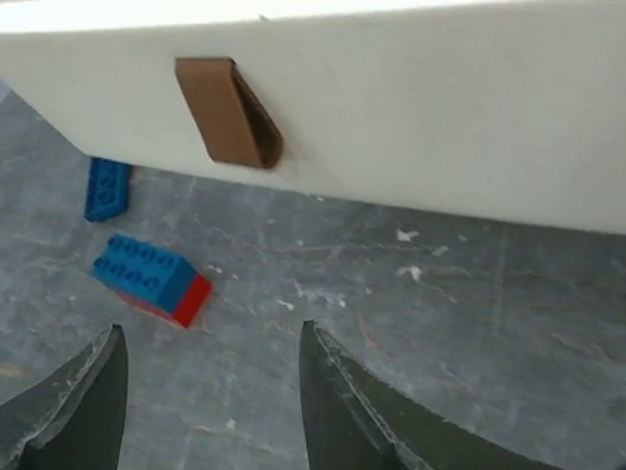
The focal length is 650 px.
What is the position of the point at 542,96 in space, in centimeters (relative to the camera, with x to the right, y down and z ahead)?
(4.5, -2.7, 13.8)

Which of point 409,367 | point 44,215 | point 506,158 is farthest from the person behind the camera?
point 44,215

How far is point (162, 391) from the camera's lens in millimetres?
373

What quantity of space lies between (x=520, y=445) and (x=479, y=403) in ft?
0.08

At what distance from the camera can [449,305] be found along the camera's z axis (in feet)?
1.11

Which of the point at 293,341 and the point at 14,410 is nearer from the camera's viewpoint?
the point at 14,410

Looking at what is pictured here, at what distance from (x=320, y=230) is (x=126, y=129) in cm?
18.7

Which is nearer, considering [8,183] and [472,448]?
[472,448]

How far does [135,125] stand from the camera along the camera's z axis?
22.0 cm

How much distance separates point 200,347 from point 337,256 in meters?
0.10

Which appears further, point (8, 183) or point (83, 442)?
point (8, 183)

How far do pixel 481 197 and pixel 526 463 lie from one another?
0.11 metres

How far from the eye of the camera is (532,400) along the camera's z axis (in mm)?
298

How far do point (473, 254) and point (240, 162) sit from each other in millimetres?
193

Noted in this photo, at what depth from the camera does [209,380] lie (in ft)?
1.20

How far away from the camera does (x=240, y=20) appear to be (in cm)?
14.9

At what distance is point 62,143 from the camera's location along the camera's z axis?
1.857ft

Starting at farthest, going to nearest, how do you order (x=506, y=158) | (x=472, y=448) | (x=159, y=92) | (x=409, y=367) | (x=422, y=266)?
(x=422, y=266)
(x=409, y=367)
(x=159, y=92)
(x=506, y=158)
(x=472, y=448)

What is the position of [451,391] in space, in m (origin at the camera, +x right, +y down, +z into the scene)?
(0.064, 0.074, 0.313)

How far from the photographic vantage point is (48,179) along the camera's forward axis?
543mm

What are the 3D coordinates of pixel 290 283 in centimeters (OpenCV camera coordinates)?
(-1.4, 2.8, 38.3)

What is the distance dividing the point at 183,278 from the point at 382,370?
0.418 ft

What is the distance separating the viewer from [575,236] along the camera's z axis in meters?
0.34
